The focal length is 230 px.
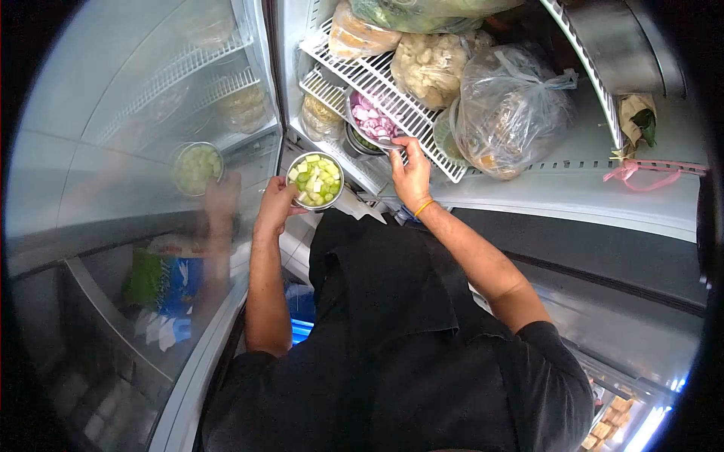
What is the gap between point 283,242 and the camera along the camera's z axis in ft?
4.424

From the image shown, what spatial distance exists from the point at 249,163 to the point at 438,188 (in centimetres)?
99.2

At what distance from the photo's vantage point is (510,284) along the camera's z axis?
32.8 centimetres

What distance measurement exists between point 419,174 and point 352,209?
93.7 centimetres

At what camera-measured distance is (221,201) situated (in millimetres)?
1018

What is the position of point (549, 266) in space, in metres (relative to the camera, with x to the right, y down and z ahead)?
(0.483, 0.095, 0.442)

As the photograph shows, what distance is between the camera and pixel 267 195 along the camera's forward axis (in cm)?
43.0

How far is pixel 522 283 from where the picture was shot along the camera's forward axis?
0.321 metres

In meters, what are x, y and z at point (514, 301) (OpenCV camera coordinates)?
(0.250, 0.119, 0.305)

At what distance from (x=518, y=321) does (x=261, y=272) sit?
43.9cm

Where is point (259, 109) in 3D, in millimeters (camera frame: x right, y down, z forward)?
(-340, -398, 649)

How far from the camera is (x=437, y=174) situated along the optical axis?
0.514 meters

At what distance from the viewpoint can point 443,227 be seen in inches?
16.24

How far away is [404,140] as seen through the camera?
0.410 metres

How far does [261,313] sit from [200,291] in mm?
589

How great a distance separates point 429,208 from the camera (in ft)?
1.404

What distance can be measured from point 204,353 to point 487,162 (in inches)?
19.22
